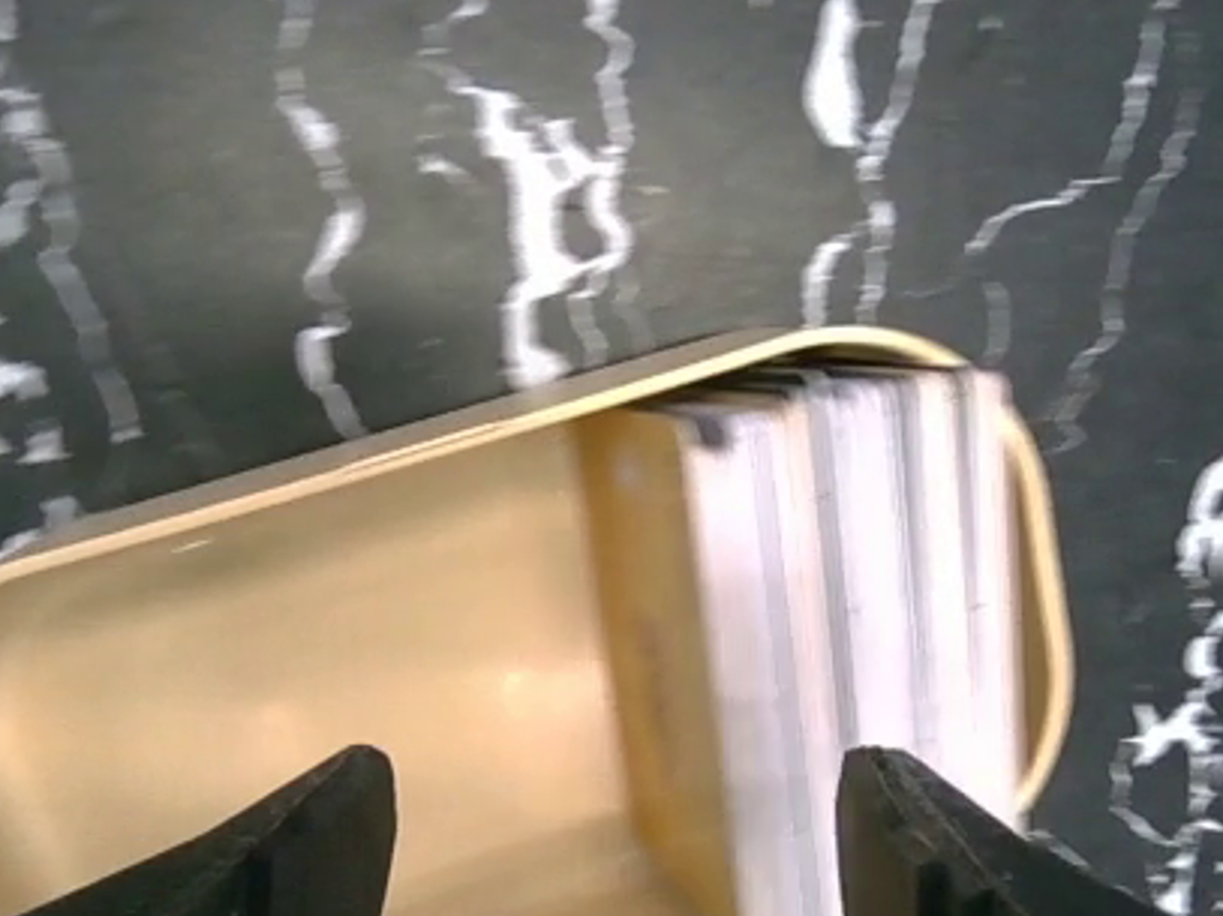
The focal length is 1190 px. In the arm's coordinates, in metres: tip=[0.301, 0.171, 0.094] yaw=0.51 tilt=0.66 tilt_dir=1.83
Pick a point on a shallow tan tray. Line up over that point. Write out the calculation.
Shallow tan tray: pixel (166, 662)
Going straight down, the gripper lands at: (543, 626)
Error right in the picture ≈ -0.067 m
Error up in the picture ≈ -0.004 m
Picture right, in the arm's axes = (cos(yaw), sin(yaw)) = (cos(0.51), sin(0.51)) = (0.873, 0.488)
Picture up, in the arm's axes = (-sin(yaw), cos(yaw)) = (-0.488, 0.873)
Move = error right · picture right + error up · picture up = -0.067 · (0.873, 0.488) + (-0.004) · (-0.488, 0.873) = (-0.057, -0.036) m
New position = tip + move = (0.301, 0.171) + (-0.057, -0.036) = (0.244, 0.135) m
Length of the move = √((-0.057)² + (-0.036)²) = 0.067 m
Already lined up (within 0.02 m)? 0.067 ≥ 0.02, so no
